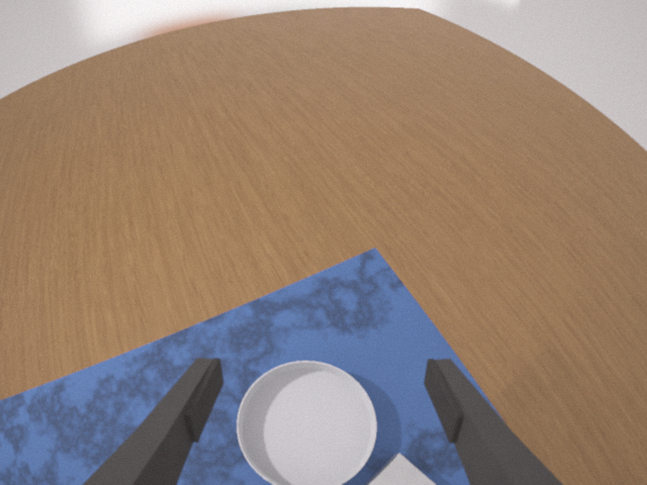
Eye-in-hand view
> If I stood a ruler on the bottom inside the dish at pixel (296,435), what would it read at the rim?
2.0 centimeters
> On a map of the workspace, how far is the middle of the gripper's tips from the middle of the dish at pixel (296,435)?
0.5 centimeters
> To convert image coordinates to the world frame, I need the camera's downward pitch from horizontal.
52°
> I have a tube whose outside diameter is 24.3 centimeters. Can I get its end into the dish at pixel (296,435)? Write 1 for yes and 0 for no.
0
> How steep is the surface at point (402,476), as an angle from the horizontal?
0°
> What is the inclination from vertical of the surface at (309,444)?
90°
